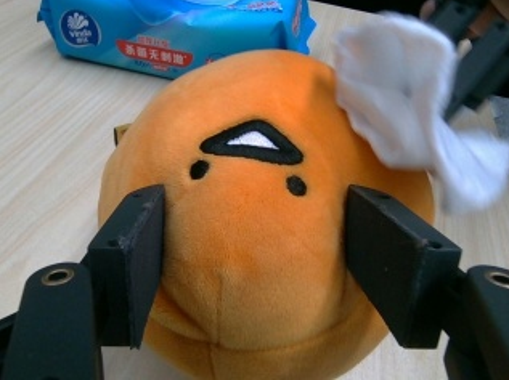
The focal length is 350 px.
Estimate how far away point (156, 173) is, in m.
0.099
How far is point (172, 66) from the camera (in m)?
0.271
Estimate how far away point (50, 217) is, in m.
0.190
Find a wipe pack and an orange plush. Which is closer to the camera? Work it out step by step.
Wipe pack: pixel (154, 34), depth ~ 25.4 cm
Orange plush: pixel (254, 151), depth ~ 9.5 cm
Depths: 9.5 < 25.4
Closer: orange plush
